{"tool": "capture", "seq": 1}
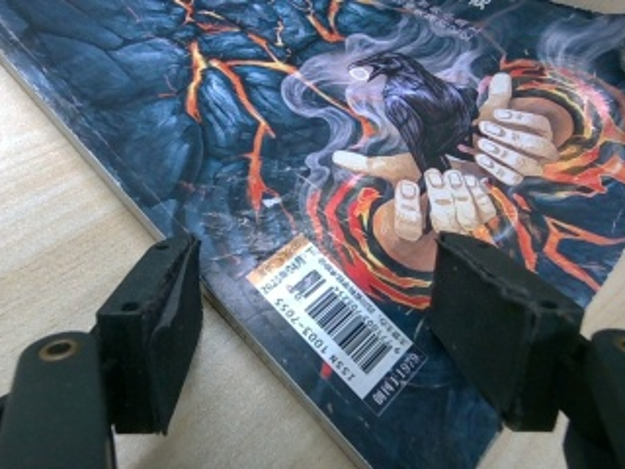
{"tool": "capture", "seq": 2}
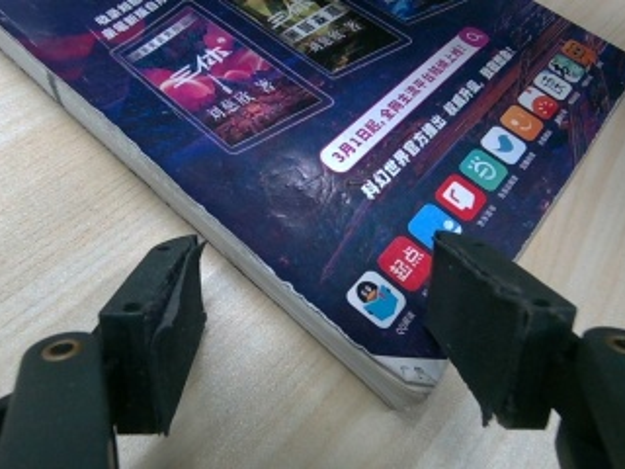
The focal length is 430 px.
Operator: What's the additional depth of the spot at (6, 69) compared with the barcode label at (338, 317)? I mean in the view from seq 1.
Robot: 47 mm.
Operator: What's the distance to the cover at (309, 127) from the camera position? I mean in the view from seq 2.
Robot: 132 mm.
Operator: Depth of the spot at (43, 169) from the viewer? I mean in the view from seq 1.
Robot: 124 mm.
